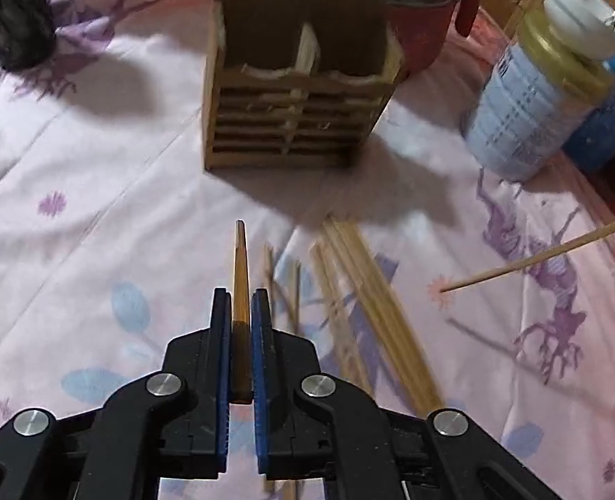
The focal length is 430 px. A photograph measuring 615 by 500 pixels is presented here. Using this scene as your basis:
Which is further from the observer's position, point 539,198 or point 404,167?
point 539,198

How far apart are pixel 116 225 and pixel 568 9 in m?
0.469

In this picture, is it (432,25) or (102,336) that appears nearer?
(102,336)

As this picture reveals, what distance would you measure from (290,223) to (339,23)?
174 millimetres

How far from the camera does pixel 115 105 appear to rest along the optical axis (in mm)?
369

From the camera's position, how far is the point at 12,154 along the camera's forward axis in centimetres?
31.1

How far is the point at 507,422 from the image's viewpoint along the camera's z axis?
13.43 inches

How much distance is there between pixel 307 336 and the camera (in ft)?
1.076

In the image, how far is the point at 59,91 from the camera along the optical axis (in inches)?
14.07

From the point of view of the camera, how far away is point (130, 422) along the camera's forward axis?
62mm

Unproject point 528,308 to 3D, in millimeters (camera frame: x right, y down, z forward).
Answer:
(234, 67, 405)

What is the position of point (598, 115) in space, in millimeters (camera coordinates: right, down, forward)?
(415, -165, 472)

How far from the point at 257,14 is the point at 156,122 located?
15.2 centimetres

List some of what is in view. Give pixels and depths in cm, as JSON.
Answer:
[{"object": "counter", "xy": [73, 222], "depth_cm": 30.7}, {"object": "wooden holder", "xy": [298, 91], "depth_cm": 30.3}]

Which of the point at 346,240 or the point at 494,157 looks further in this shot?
the point at 494,157

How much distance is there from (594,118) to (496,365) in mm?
377

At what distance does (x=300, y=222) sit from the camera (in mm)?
371

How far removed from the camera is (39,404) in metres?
0.241
